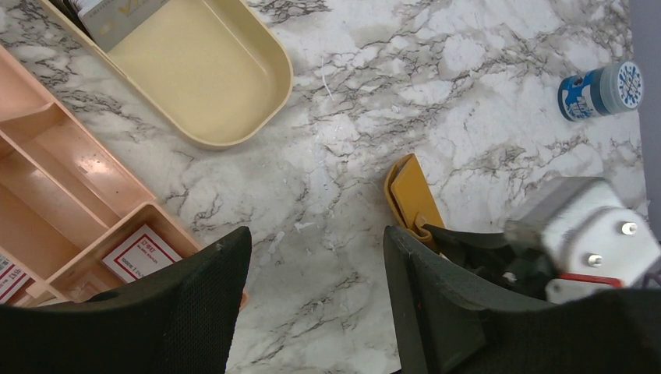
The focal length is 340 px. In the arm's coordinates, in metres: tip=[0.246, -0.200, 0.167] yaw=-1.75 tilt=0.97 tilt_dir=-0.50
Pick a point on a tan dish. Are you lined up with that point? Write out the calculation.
Tan dish: at (200, 58)
Going straight down, the gripper lands at: (246, 217)
Error right in the image ≈ -0.039 m
Error up in the image ≈ 0.130 m
Image right, in the arm's axes = (cos(yaw), sin(yaw)) = (cos(-1.75), sin(-1.75)) = (-0.178, -0.984)
Image up, in the arm's axes = (-sin(yaw), cos(yaw)) = (0.984, -0.178)
Move = error right × image right + error up × image up = -0.039 × (-0.178, -0.984) + 0.130 × (0.984, -0.178) = (0.135, 0.015) m
New position = tip + move = (0.246, -0.200) + (0.135, 0.015) = (0.381, -0.185) m
Length of the move = √(0.135² + 0.015²) = 0.136 m
Lined up (within 0.02 m)? 0.136 ≥ 0.02, so no
